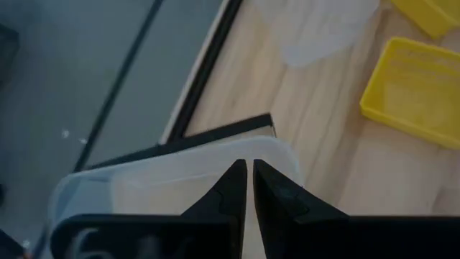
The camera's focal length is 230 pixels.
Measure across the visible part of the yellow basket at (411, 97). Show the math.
Real span ≈ 11.5 cm
Edges: (407, 132), (438, 47)
Apparent span = √((438 - 407)² + (132 - 47)²) = 90 px
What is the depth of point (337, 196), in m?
0.338
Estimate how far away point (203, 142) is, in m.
0.217
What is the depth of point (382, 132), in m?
0.343
